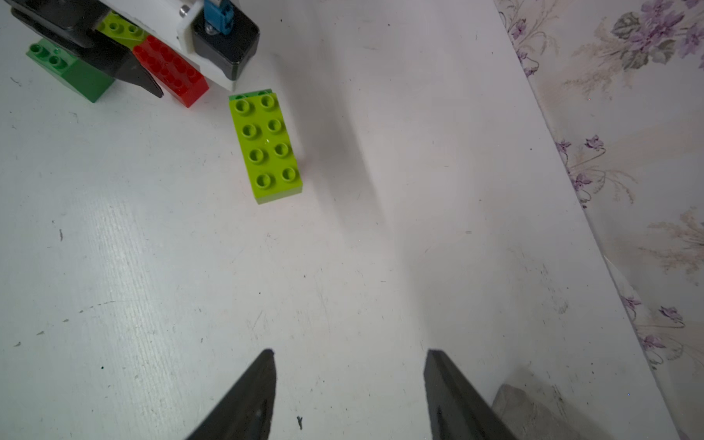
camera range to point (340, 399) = 26.4cm
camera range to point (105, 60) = 19.0cm
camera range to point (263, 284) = 26.4cm
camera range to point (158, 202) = 25.3cm
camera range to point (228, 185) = 27.1cm
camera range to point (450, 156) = 34.2cm
